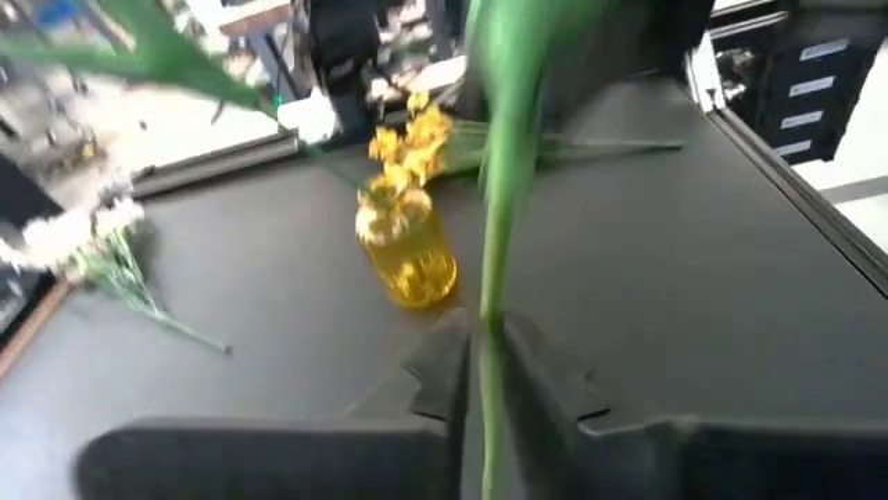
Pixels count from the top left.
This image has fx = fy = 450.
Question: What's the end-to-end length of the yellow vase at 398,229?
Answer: Approximately 10.4 cm.

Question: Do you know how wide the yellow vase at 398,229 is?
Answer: 5.6 cm or so.

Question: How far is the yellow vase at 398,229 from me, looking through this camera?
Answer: Somewhere near 31.1 cm.

